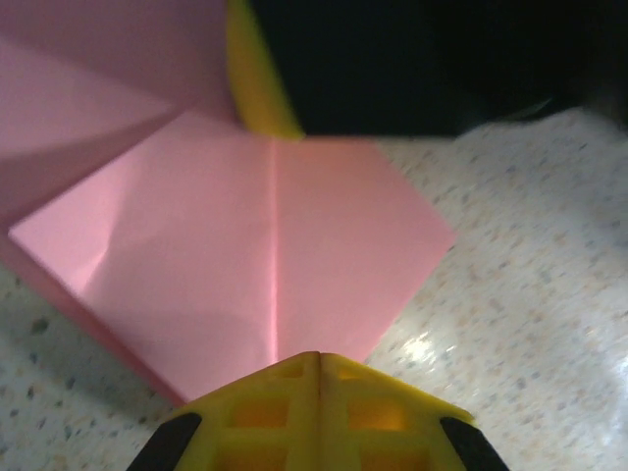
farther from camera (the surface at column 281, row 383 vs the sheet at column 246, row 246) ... sheet at column 246, row 246
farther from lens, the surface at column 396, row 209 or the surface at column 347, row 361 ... surface at column 396, row 209
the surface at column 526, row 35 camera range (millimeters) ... 61
